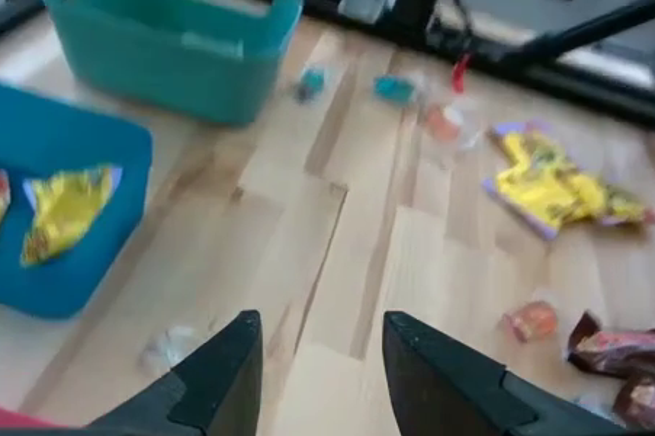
Prompt: If you cut the photo vertically between the dark brown-red candy bar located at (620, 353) and the yellow packet located at (68, 198), would the yellow packet located at (68, 198) be on the left-hand piece? Answer in JSON.
Response: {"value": "yes"}

Prompt: Which way, leftward or rightward in the camera's view, must the yellow packet located at (68, 198) be slid to knock into the dark brown-red candy bar? Answer in JSON.
Response: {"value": "rightward"}

Prompt: In a Cartesian frame with y pointing up over the image, would subtracting the y of the dark brown-red candy bar from the y of the yellow packet located at (68, 198) give a positive or negative number? Answer in JSON.
Response: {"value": "positive"}

